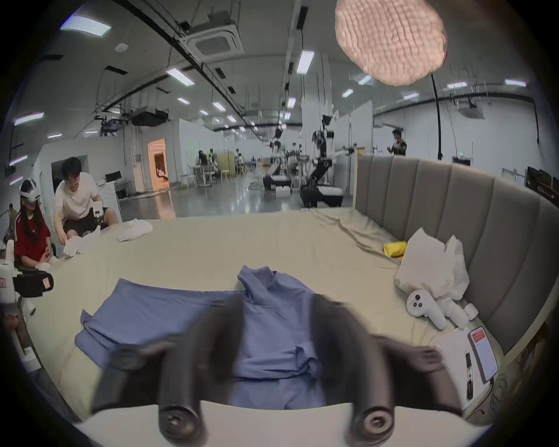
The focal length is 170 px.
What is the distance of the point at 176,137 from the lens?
17.386ft

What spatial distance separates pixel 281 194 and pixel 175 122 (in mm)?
5786

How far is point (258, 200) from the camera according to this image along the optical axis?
3.172 metres

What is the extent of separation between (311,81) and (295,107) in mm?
1516

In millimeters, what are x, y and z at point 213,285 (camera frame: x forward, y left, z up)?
(420, 186, -173)

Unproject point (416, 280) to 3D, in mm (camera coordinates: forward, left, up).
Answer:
(310, -347, -143)

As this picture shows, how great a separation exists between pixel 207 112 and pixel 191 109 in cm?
74.6

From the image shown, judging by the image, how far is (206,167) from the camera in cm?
563.7

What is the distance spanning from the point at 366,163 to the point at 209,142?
706.2 centimetres

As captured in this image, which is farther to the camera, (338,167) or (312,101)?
(312,101)

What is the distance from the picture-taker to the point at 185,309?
329 millimetres

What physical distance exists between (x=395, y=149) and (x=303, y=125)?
3285 mm

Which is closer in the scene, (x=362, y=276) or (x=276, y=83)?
(x=362, y=276)

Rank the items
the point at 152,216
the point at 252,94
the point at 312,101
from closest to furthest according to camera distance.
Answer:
the point at 152,216 < the point at 312,101 < the point at 252,94

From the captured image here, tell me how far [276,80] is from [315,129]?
2746mm

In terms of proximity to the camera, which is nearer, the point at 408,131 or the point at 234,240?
the point at 234,240

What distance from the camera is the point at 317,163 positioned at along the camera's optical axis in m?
2.484

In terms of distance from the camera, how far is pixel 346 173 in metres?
3.327

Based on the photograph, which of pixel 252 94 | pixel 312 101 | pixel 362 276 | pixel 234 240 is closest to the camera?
pixel 362 276

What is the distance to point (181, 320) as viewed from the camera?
29.7cm

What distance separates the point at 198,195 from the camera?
13.126 feet

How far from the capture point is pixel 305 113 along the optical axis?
490.6cm

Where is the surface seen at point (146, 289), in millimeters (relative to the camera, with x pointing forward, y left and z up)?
(368, 405, -198)
